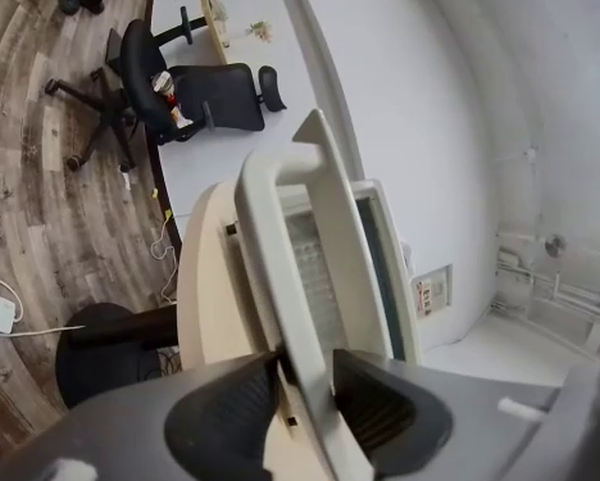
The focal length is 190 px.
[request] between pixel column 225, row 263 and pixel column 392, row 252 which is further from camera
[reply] Pixel column 392, row 252 is more distant.
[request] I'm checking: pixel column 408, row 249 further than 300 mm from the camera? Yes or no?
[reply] Yes
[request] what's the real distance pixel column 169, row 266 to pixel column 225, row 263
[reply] It comes to 1207 mm.
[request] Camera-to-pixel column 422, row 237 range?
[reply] 1371 mm or so.
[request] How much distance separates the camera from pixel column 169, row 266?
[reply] The depth is 1168 mm.
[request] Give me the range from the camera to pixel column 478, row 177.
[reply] The camera is 1386 mm from pixel column 478, row 177.
